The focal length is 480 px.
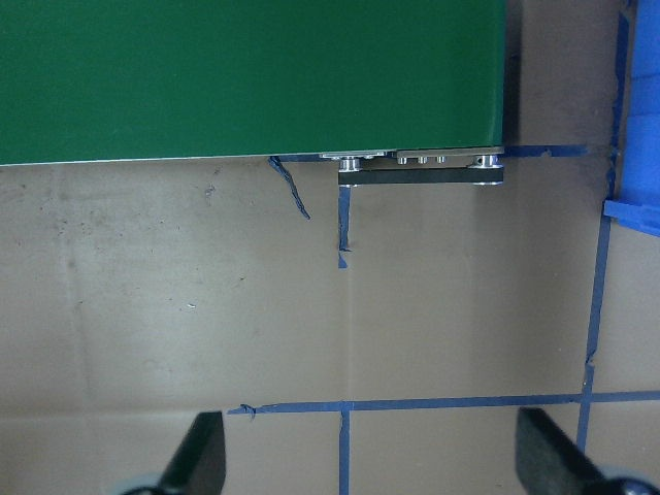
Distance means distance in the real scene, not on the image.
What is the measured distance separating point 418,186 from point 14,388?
0.42 metres

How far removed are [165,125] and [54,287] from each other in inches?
7.99

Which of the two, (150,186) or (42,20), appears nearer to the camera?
(42,20)

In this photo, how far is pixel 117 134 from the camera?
1.136ft

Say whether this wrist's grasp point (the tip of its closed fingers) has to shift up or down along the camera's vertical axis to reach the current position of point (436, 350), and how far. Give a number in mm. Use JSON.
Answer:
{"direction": "down", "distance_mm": 41}

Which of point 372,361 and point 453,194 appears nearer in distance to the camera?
point 453,194

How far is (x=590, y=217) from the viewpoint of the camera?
0.44 meters

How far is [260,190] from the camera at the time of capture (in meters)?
0.42

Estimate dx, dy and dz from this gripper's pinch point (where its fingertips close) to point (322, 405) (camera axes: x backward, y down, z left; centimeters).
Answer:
(-30.8, 9.7, 2.1)

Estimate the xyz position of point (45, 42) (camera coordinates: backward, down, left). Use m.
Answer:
(-0.332, -0.143, 0.200)

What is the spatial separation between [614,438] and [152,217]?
502 millimetres

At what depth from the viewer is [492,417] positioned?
0.48 metres

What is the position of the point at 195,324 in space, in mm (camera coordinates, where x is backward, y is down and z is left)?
(-448, 72, 128)

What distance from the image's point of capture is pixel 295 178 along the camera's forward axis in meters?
0.42

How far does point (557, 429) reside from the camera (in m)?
0.13

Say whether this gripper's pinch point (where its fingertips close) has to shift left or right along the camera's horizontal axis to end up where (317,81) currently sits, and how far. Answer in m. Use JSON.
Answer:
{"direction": "left", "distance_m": 0.023}

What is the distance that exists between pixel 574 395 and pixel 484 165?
0.27 metres

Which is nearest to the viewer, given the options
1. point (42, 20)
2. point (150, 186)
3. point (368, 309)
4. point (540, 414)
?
point (540, 414)

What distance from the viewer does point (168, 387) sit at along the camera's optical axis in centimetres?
46.0

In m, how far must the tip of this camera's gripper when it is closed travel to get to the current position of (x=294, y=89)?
0.25

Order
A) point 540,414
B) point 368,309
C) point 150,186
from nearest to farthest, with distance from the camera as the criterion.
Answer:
point 540,414 < point 150,186 < point 368,309

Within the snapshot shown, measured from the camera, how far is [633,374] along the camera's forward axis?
47.1 cm

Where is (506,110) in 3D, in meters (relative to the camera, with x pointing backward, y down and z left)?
(-0.416, -0.119, -0.151)

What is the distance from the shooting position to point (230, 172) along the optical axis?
42.1 centimetres

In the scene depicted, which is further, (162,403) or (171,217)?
(162,403)

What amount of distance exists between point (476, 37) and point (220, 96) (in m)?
0.19

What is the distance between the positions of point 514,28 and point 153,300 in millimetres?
396
